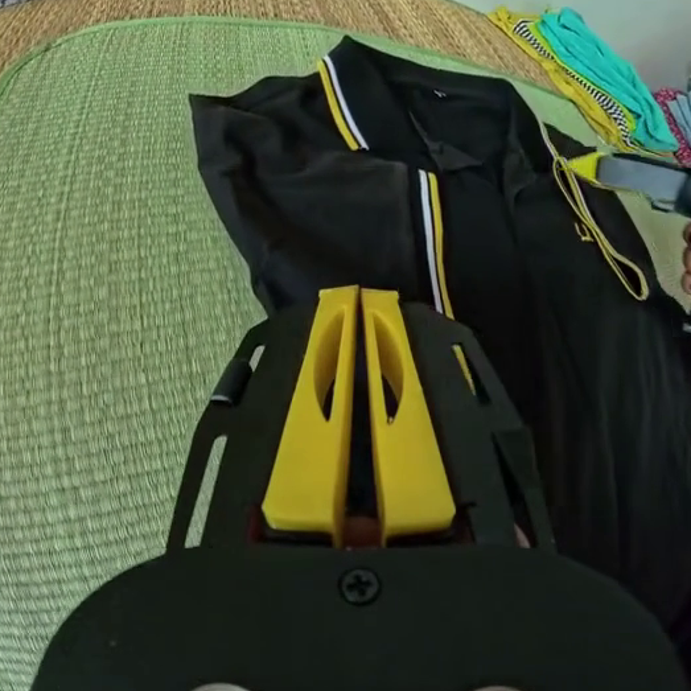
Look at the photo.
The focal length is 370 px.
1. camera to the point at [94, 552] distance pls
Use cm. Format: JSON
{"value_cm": 14.0}
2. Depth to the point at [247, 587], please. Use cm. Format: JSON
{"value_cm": 5.1}
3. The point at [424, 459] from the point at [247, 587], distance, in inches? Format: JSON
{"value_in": 1.6}
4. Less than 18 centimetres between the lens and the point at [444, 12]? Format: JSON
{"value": false}
